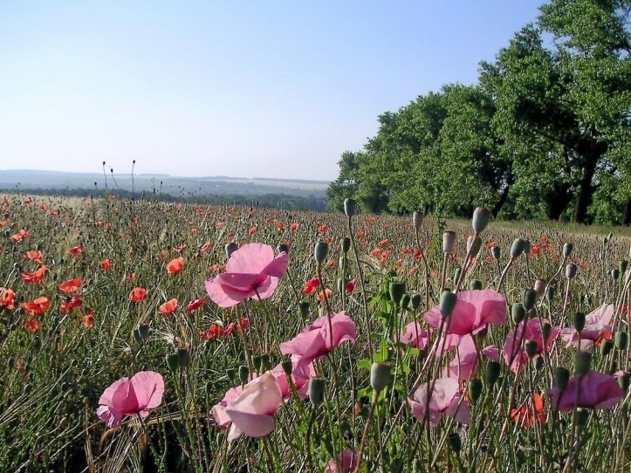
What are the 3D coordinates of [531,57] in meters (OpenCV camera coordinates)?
(7.69, -6.37, 21.42)

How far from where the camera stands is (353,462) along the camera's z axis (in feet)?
3.30

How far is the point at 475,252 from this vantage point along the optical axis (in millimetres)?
1000

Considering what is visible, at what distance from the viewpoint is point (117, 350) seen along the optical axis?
107 inches

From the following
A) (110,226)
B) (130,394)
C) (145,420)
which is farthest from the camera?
(110,226)

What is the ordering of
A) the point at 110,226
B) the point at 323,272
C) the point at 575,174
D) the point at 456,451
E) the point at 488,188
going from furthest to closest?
the point at 488,188
the point at 575,174
the point at 110,226
the point at 323,272
the point at 456,451

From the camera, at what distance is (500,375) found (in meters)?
1.27

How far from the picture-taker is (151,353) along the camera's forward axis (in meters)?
2.88

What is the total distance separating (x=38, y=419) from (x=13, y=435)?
15cm

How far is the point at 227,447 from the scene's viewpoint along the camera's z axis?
1.29 meters

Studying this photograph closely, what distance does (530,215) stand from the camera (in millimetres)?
29485

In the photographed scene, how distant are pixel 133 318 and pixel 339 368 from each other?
1.38 meters

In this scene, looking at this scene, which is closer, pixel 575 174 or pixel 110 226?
pixel 110 226

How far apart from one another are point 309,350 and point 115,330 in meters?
1.66

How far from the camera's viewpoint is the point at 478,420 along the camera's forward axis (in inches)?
43.9

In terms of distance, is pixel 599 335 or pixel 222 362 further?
pixel 222 362

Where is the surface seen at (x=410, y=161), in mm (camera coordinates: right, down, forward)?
(5298, -4153, 33666)

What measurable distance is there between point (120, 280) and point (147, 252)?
0.89 feet

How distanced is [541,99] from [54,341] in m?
20.0

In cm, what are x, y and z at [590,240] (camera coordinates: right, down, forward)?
(307, 4, 671)

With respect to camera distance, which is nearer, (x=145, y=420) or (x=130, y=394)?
(x=130, y=394)

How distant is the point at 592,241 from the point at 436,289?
4.27 m

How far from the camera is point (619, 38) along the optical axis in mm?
17465
